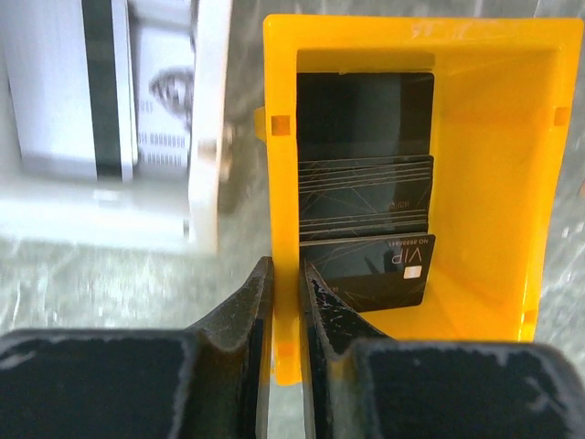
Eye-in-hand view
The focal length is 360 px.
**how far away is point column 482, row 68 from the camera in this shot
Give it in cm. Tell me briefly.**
Point column 482, row 68 is at a depth of 16.4 cm.

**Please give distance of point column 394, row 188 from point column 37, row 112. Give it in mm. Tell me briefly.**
Point column 394, row 188 and point column 37, row 112 sit about 187 mm from each other.

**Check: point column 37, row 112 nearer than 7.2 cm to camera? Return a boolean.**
false

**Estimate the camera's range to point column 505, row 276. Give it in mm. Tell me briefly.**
From the viewpoint of this photo, point column 505, row 276 is 167 mm away.

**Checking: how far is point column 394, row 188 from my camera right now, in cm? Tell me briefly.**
From where the picture was taken, point column 394, row 188 is about 20.0 cm away.

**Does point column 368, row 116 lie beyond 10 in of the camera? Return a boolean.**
false

